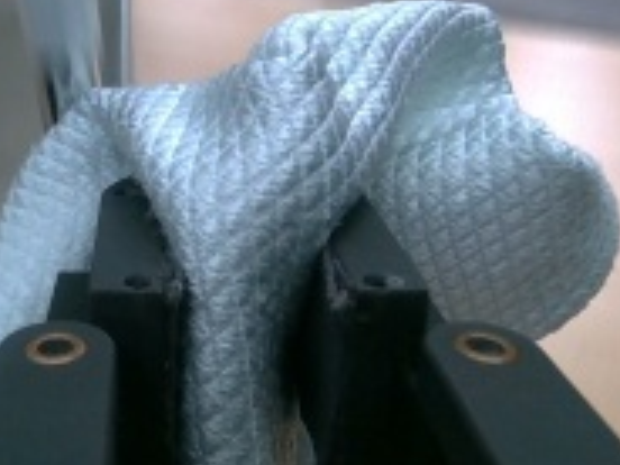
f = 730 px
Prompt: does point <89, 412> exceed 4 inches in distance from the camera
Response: no

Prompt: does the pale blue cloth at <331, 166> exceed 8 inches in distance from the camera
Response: no

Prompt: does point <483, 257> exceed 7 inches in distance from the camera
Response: no

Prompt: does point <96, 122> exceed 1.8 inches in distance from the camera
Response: yes

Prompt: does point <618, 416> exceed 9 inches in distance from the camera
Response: yes

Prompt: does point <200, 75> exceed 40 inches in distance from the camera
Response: no

